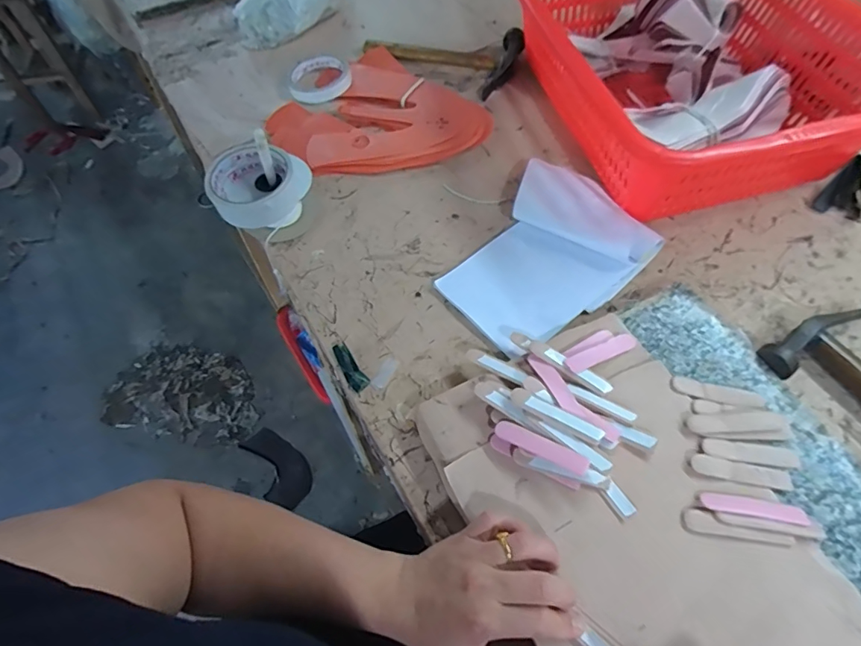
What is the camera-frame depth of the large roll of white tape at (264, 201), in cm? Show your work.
Edge pixels: (203, 185), (311, 184)
Real span parallel to the image plane ≈ 11.3 cm
Span in the image = √((311 − 203)² + (185 − 184)²) = 108 px
Focal length ≈ 490 px
Distance = focal length × real span / span in the image = 490 × 11.3 / 108 = 51.3 cm
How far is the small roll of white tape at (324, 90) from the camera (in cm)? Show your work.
Edge pixels: (290, 79), (352, 79)
Real span parallel to the image plane ≈ 8.8 cm
Span in the image = 352 − 290 = 62 px
Distance = focal length × real span / span in the image = 490 × 8.8 / 62 = 69.5 cm
